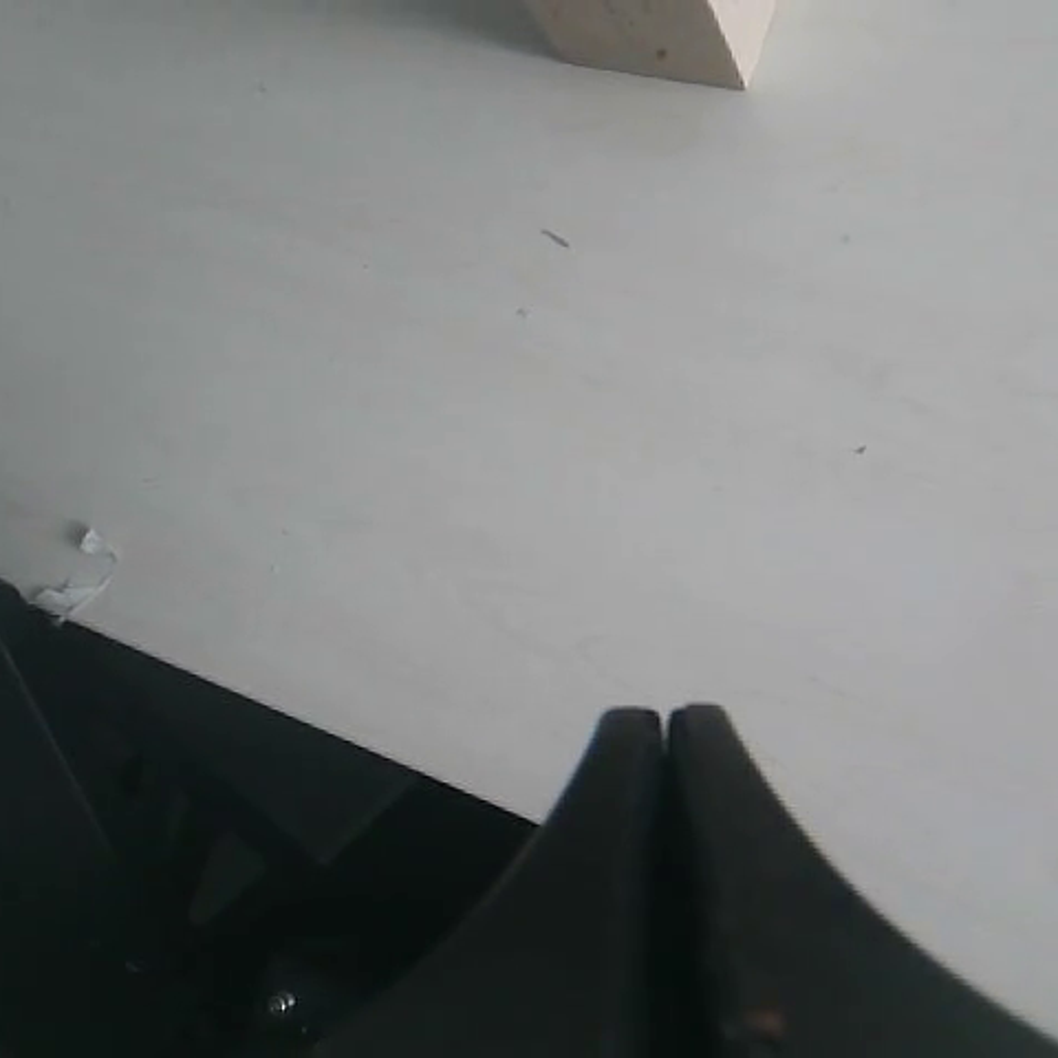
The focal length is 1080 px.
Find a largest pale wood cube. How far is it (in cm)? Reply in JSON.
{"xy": [706, 42], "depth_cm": 39.1}
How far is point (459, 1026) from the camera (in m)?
0.063
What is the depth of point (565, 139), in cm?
44.1
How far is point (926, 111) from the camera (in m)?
0.396
